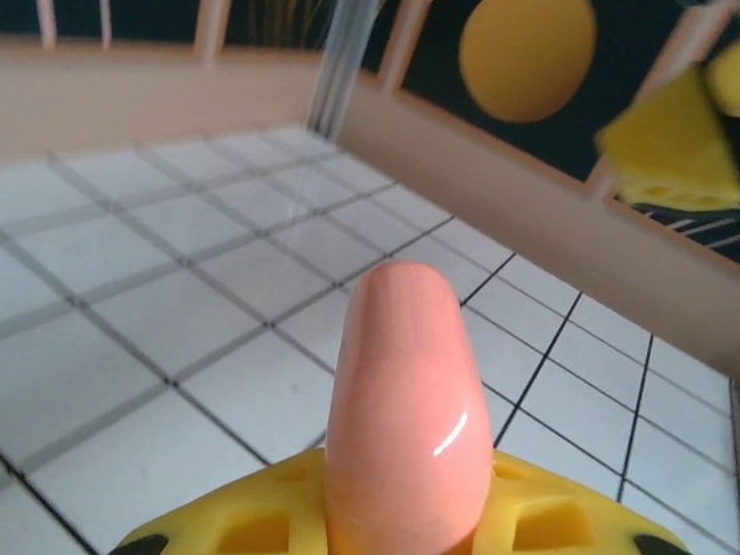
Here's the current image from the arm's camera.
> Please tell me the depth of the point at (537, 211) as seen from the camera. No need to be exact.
About 29 in
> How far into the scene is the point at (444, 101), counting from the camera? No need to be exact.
About 30 in
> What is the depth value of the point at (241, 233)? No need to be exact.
About 21 in
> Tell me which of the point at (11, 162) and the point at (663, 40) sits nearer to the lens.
The point at (11, 162)
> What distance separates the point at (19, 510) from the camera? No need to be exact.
About 10 in
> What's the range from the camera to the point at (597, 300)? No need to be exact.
About 29 in
